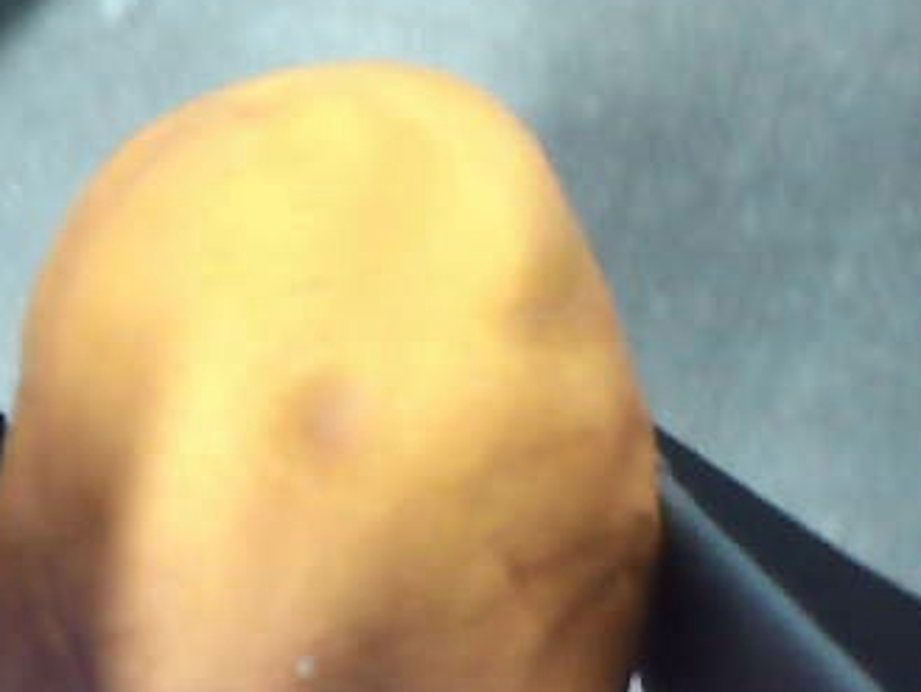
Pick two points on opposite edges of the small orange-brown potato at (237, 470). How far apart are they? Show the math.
True span ≈ 5.5 cm
Edges: (1, 470), (656, 470)
Apparent span = 656 − 1 = 655 px
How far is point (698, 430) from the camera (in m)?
0.259
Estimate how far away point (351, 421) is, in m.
0.088
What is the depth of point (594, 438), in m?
0.098
